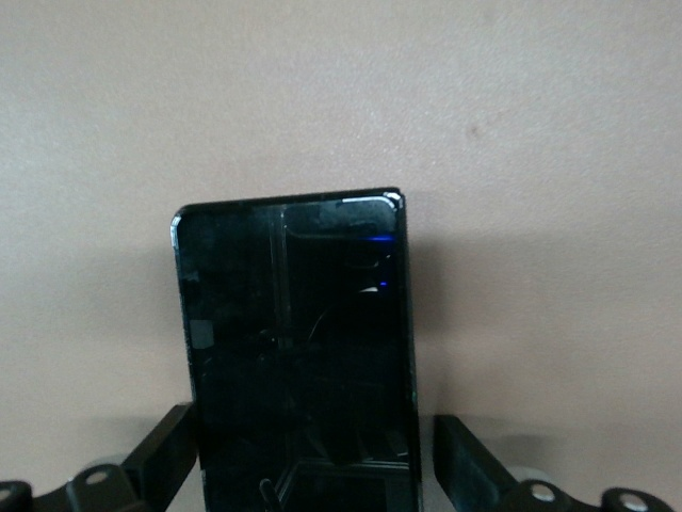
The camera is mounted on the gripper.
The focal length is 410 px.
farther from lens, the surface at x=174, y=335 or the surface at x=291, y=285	The surface at x=174, y=335.
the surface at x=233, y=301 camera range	0.120 m.
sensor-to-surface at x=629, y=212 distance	0.119 m.
